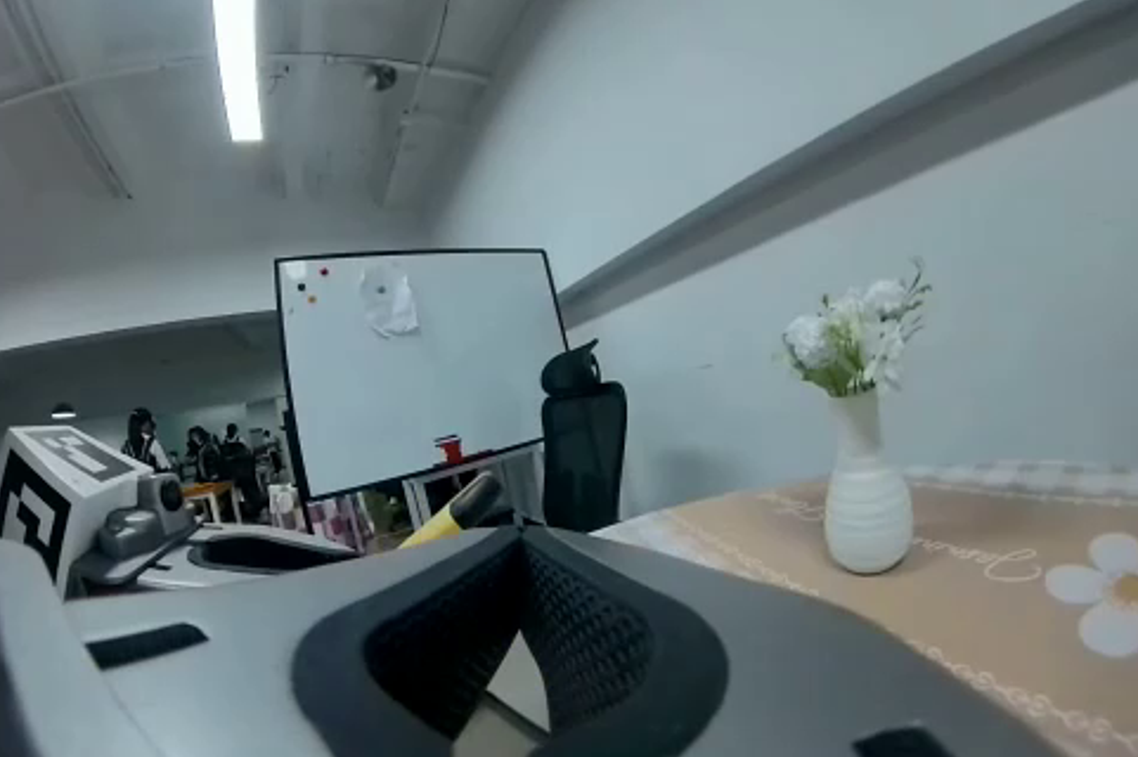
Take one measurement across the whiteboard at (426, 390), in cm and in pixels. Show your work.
True span ~ 88.3 cm
Edges: (413, 252), (435, 471)
Span in the image = sqrt((435 - 413)**2 + (471 - 252)**2) = 220 px
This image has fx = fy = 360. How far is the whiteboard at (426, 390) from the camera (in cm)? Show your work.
Depth = focal length * true span / span in the image = 360 * 88.3 / 220 = 144.5 cm
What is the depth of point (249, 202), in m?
2.60
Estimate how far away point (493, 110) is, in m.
1.98
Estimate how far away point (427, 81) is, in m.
1.89
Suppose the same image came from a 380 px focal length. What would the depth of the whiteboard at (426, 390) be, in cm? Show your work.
Depth = focal length * true span / span in the image = 380 * 88.3 / 220 = 152.5 cm
